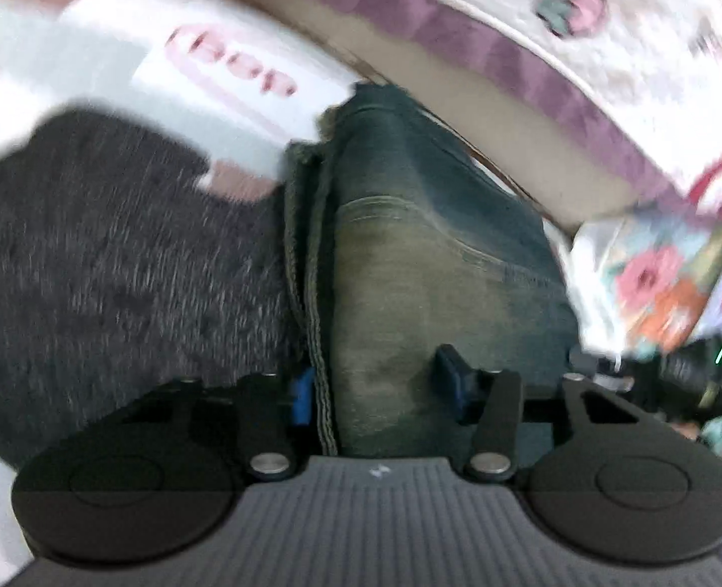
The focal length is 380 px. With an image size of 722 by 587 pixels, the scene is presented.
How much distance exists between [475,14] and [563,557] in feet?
1.179

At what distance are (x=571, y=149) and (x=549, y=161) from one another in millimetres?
36

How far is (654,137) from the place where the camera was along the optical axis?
14.18 inches

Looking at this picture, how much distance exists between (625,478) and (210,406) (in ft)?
0.299

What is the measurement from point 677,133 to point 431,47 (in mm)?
388

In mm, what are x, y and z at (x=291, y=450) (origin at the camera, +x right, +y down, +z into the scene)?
(-14, 31, 67)

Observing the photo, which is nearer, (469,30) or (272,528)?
(272,528)

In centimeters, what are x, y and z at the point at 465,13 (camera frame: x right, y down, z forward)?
(8.9, -24.2, 24.9)

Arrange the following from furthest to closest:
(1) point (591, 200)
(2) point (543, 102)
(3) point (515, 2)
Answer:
1. (1) point (591, 200)
2. (2) point (543, 102)
3. (3) point (515, 2)

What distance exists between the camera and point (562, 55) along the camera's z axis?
280 mm

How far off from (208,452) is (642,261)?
70.5 centimetres

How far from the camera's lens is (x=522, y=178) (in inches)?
17.87

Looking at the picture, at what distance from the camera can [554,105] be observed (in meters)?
0.341

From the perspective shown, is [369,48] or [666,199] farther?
[666,199]

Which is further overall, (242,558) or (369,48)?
(369,48)

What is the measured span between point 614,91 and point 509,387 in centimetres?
42.4

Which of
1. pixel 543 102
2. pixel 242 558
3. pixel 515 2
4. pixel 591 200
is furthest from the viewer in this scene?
pixel 591 200

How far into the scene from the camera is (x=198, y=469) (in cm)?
5.7

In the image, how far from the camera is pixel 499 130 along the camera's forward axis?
38.2cm

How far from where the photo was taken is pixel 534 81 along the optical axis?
312mm

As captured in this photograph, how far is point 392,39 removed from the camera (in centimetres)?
27.7

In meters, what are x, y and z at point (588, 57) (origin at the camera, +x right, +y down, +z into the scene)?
(0.237, -0.243, 0.278)

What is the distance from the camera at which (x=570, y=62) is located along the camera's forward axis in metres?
0.286
